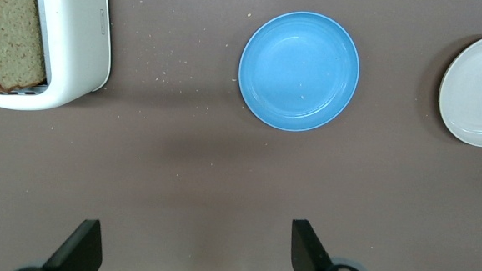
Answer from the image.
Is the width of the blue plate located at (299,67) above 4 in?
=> yes
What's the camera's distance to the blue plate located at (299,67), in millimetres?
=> 546 mm
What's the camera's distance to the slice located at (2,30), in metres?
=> 0.336 m
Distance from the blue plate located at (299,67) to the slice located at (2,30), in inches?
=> 16.5 in
